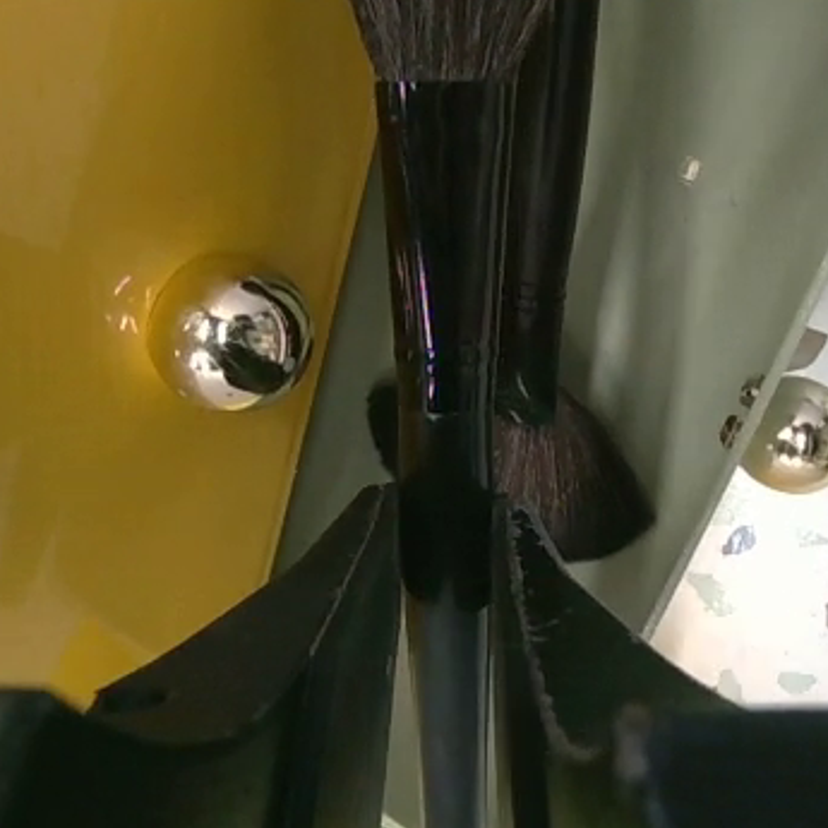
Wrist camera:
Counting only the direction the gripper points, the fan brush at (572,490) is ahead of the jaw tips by 0.04 m.
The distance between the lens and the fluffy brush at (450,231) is 0.12 m.
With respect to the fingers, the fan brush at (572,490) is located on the right.
